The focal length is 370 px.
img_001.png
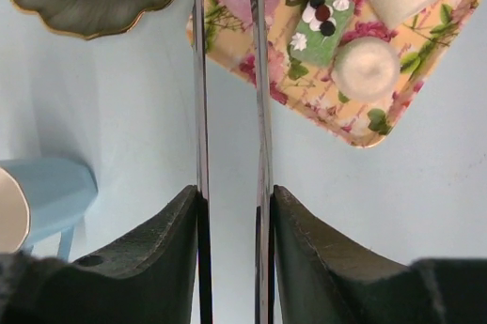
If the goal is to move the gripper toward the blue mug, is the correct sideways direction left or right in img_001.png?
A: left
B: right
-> A: left
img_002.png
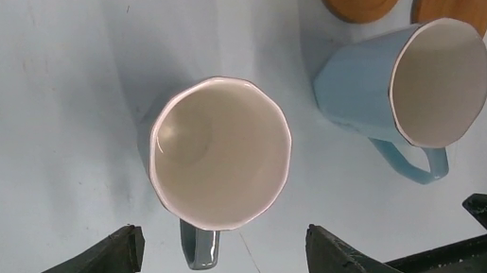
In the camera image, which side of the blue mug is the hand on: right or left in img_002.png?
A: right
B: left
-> B: left
